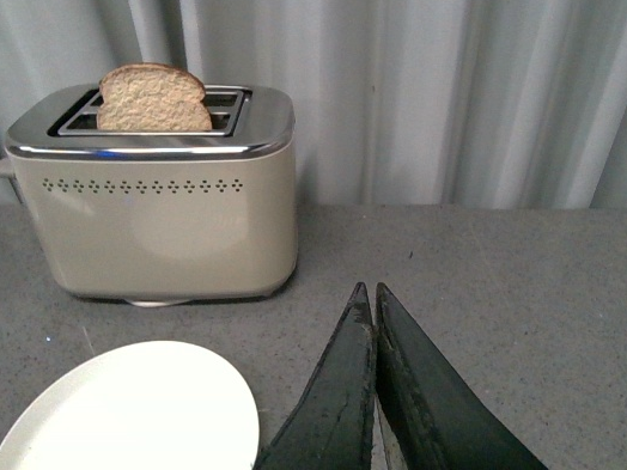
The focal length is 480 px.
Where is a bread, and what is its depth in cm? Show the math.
Pixel: (146, 96)
Opposite edges: (103, 97), (202, 97)
Span in pixels = 202 - 103 = 99 px
Actual span ≈ 8.9 cm
Distance from the camera = focal length * actual span / span in pixels = 480 * 8.9 / 99 = 43.2 cm
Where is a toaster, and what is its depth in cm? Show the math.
Pixel: (152, 219)
Opposite edges: (22, 195), (294, 195)
Span in pixels = 294 - 22 = 272 px
Actual span ≈ 24.2 cm
Distance from the camera = focal length * actual span / span in pixels = 480 * 24.2 / 272 = 42.7 cm
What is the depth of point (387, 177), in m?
0.680
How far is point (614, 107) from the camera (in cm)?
58.1
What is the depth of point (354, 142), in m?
0.651
